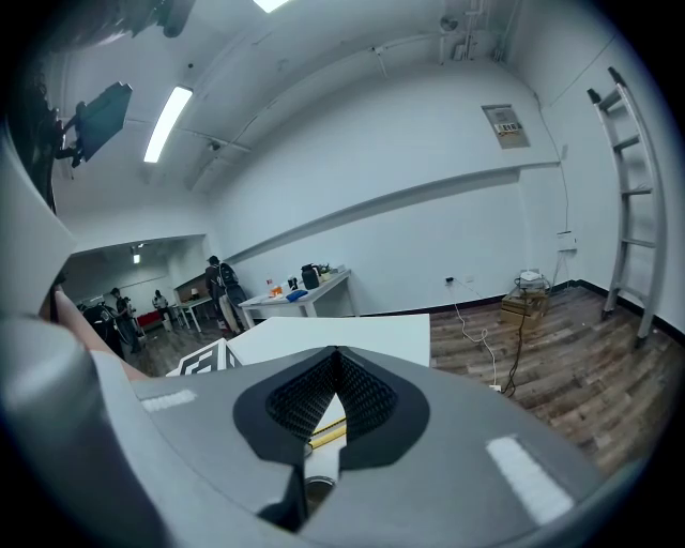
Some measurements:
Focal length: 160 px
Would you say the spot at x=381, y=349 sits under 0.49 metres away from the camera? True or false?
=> True.
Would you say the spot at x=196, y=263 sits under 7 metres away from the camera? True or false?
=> True.
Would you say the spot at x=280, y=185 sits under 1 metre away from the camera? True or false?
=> False.
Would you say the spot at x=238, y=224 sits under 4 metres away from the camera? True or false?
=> True.
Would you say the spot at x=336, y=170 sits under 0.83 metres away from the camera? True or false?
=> False.
